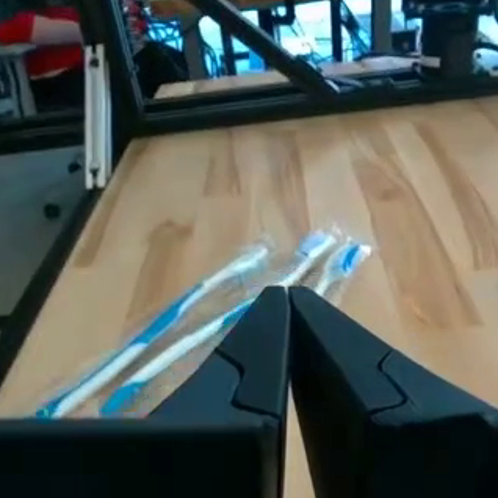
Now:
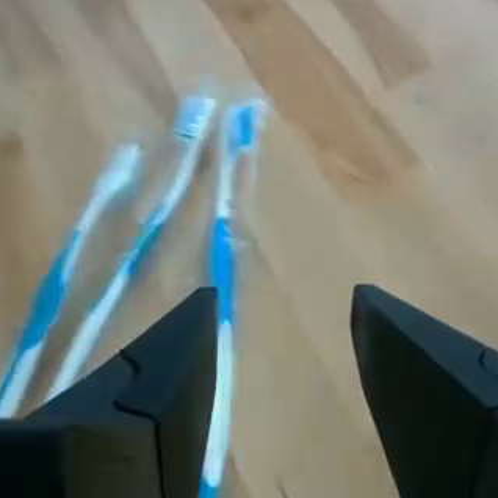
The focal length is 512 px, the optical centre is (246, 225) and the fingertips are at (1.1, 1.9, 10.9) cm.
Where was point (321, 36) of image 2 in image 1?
[437, 223]
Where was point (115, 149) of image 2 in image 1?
[251, 247]
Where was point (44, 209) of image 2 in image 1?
[188, 271]
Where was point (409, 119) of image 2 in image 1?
[485, 295]
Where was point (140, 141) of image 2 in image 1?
[270, 247]
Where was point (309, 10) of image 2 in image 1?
[435, 205]
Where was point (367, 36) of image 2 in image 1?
[474, 234]
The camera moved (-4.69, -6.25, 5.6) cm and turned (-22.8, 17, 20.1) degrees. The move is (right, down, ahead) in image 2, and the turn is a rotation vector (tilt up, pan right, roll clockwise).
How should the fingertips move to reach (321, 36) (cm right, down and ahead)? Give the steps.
Same point in image 1: (437, 223)
Lens distortion: small
Corrected for the turn = (437, 223) rotated by (22.8, -17, -20.1) degrees = (239, -27)
Disparity in x = 239 - 321 = -82 px
Pixels from centre = 239 - 246 = -7 px
Depth = (focal length · move right - pixels from centre · move ahead) / disparity = (512 · (-4.69) - (-7) · 5.6) / (-82) = (-2401.28 - (-39.2)) / (-82) = -2362.08 / (-82) = 28.8 cm
Right of the camera = (x - centre x) · depth / focal length = (321 - 246) · 28.8 / 512 = 4.2 cm
Down from the camera = (y - centre y) · depth / focal length = (36 - 225) · 28.8 / 512 = -10.6 cm
From the fingertips = (right, down, depth) - fingertips = (4.2, -10.6, 28.8) - (1.1, 1.9, 10.9) = (3.1, -12.5, 17.9) cm
Would the fingertips close on that exact spot? no
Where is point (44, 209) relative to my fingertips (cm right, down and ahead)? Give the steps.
Same point in image 1: (188, 271)
Lens distortion: small
Corrected for the turn = (188, 271) rotated by (22.8, -17, -20.1) degrees = (4, 109)
Disparity in y = 109 - 209 = -100 px
Pixels from centre = 109 - 225 = -116 px
Depth = (focal length · move down - pixels from centre · move ahead) / disparity = (512 · (-6.25) - (-116) · 5.6) / (-100) = (-3200 - (-649.6)) / (-100) = -2550.4 / (-100) = 25.5 cm
Right of the camera = (x - centre x) · depth / focal length = (44 - 246) · 25.5 / 512 = -10.1 cm
Down from the camera = (y - centre y) · depth / focal length = (209 - 225) · 25.5 / 512 = -0.8 cm
From the fingertips = (right, down, depth) - fingertips = (-10.1, -0.8, 25.5) - (1.1, 1.9, 10.9) = (-11.2, -2.7, 14.6) cm
Would the fingertips close on that exact spot? no
